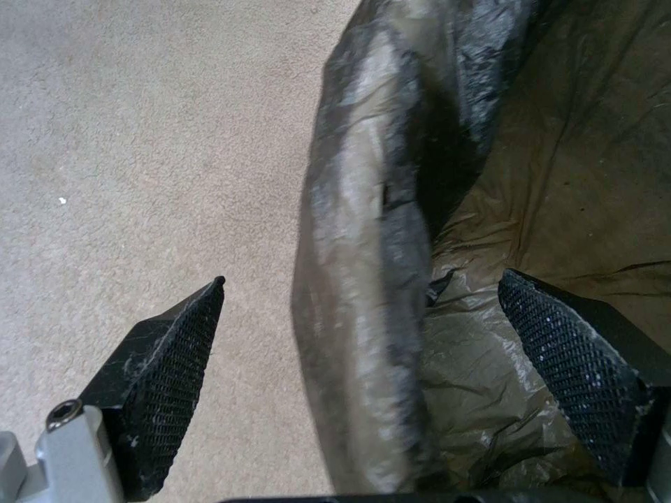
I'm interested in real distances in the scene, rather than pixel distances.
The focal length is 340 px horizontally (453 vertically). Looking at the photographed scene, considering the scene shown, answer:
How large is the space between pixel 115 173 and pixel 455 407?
1.317ft

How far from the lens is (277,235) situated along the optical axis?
362 mm

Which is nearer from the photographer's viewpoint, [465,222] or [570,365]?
[570,365]

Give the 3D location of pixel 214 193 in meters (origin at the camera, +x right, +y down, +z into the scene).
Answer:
(-0.129, -0.051, 0.374)

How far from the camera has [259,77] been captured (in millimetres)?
409

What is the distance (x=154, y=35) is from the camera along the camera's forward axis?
42.7 centimetres

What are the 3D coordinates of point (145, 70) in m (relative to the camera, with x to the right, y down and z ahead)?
(-0.228, -0.169, 0.415)

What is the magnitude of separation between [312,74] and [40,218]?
0.321m

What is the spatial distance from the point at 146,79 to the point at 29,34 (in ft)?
0.507

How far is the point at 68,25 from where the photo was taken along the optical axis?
42.6cm

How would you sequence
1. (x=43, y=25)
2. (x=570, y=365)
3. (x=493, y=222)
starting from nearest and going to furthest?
(x=570, y=365), (x=493, y=222), (x=43, y=25)

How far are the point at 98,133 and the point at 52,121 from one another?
0.182 feet

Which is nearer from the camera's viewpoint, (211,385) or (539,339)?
(539,339)

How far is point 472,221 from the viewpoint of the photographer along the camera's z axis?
0.318m

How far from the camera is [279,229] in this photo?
36.4 centimetres

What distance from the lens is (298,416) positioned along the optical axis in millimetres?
320

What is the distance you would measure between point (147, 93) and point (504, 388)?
459mm

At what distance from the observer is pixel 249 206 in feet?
1.206

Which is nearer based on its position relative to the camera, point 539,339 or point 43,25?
point 539,339

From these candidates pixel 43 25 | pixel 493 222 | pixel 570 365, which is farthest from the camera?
pixel 43 25

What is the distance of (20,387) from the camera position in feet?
1.057

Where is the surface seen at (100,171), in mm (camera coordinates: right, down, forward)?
(-259, -70, 380)

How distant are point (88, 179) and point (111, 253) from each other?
75 millimetres
